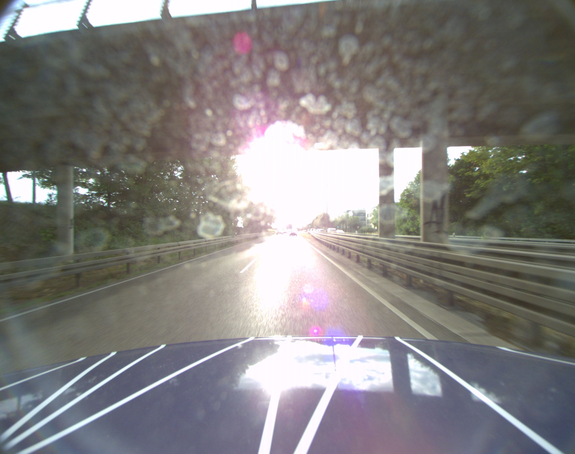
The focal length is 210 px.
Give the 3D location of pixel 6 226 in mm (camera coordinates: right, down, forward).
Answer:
(-12836, -26, 9725)

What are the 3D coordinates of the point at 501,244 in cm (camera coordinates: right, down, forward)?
(1773, 143, 1717)

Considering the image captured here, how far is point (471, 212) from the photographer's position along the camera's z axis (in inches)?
955

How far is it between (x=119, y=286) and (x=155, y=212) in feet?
37.3

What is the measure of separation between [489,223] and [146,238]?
1224 inches

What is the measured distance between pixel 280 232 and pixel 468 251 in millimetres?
54748

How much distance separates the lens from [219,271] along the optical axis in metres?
8.56

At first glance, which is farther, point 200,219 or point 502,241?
point 200,219

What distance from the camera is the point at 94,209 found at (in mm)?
16877

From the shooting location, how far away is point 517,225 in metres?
18.4

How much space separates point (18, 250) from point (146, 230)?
7.08 meters

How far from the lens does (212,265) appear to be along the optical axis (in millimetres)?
10237

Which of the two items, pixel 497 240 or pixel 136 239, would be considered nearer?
pixel 136 239

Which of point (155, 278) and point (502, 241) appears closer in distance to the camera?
point (155, 278)

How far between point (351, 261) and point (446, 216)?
552cm

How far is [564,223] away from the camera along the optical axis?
47.7ft

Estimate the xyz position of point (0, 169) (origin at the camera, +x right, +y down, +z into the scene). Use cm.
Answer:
(-1286, -256, 959)

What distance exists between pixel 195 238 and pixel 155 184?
7687 mm

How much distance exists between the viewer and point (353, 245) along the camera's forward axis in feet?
29.6

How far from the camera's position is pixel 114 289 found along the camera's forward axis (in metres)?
6.34

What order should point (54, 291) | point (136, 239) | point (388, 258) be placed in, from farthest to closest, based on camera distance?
point (136, 239) > point (54, 291) > point (388, 258)

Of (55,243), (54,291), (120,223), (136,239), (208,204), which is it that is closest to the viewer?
(54,291)

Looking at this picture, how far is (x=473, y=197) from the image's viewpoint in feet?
63.8
